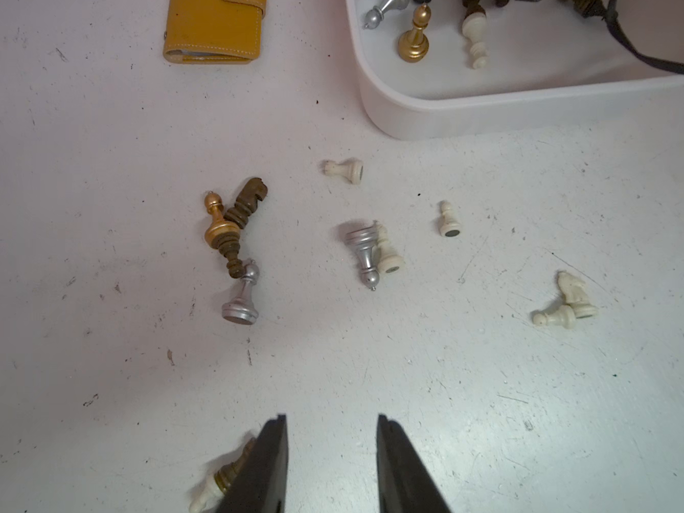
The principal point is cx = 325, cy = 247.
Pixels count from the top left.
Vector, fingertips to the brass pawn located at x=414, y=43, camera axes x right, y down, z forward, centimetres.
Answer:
(6.9, -20.4, 18.2)
